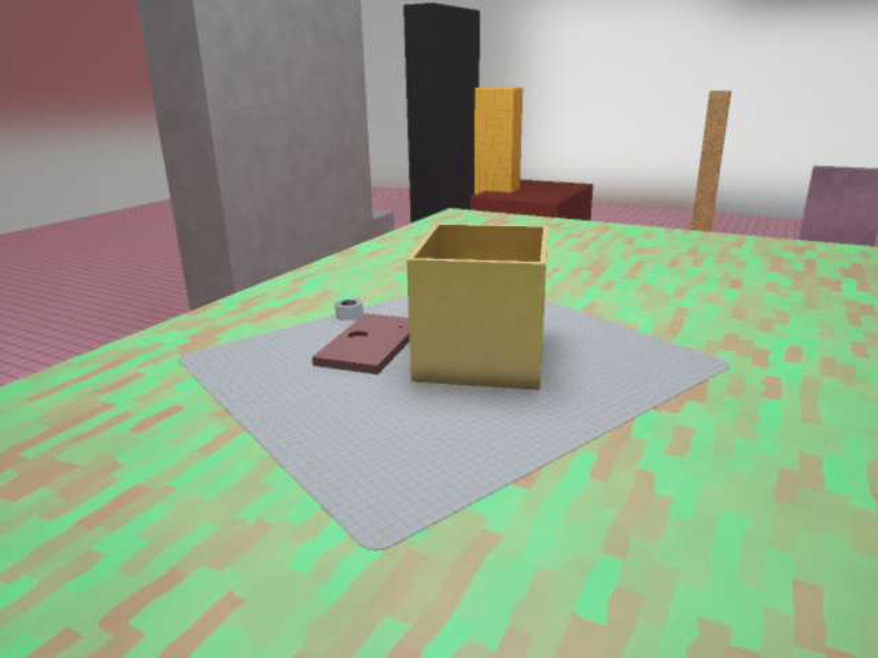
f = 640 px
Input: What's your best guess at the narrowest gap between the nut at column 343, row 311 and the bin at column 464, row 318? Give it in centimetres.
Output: 10.1
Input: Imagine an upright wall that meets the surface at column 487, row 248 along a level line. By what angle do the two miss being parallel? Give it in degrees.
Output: 0
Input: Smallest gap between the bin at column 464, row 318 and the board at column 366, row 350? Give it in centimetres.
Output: 1.6
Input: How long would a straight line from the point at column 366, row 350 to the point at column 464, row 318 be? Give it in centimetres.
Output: 13.4
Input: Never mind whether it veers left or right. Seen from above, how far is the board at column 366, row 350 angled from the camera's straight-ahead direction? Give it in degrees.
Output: 19
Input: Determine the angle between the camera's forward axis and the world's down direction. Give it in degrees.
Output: 68
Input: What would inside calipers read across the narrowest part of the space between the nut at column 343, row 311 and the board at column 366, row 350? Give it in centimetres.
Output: 1.5
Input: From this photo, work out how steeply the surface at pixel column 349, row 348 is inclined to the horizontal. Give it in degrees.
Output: 0
